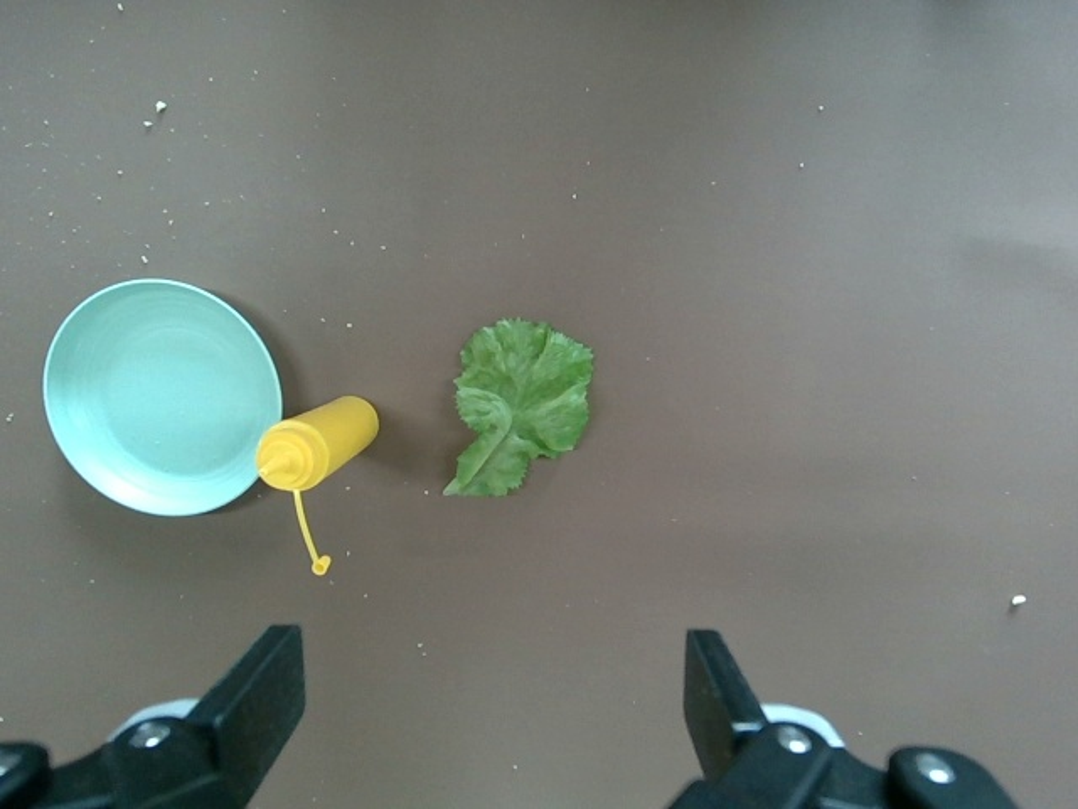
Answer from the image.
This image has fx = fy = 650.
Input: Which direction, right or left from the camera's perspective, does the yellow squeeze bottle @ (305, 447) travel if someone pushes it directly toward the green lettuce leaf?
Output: right
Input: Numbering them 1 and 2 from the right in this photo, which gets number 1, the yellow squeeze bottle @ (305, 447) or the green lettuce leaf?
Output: the green lettuce leaf
